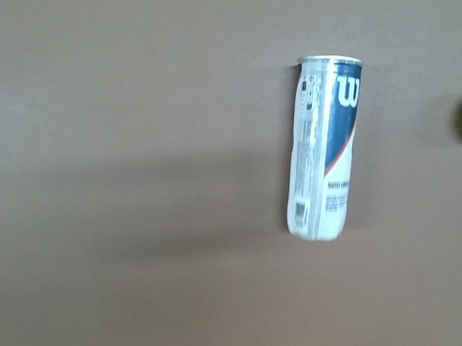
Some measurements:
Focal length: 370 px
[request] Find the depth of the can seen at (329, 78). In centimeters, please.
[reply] around 39.2 centimeters
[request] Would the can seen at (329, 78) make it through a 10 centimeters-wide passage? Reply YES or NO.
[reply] YES
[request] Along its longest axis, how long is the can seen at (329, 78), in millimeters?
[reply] around 205 millimeters
